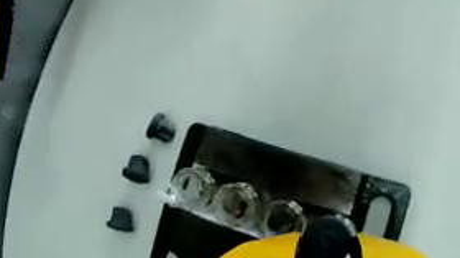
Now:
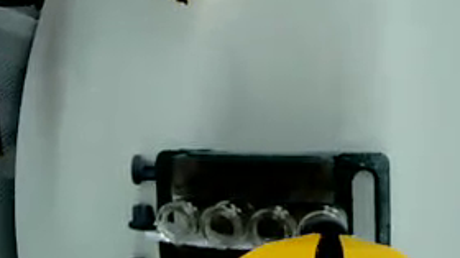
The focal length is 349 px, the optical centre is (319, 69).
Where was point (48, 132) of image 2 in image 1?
[64, 81]
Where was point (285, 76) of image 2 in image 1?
[288, 61]
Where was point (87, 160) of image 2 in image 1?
[94, 111]
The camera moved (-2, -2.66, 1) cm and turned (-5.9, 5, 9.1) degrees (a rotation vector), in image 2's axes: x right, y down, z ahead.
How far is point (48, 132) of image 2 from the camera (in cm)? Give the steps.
In image 1: (64, 81)
Lens distortion: too large to triangulate
Depth by eye ≈ 20.4 cm
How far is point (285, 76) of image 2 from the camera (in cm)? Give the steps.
In image 1: (288, 61)
Lens distortion: small
Corrected for the turn = (288, 61) rotated by (5.9, -5, -9.1) degrees = (253, 32)
Shift in y = 32 − 76 = -44 px
Pixels from centre = 32 − 69 = -37 px
Depth = (focal length × move down − pixels from centre × move ahead) / shift = (349 × (-2.66) − (-37) × 1) / (-44) = (-928.34 − (-37)) / (-44) = -891.34 / (-44) = 20.3 cm
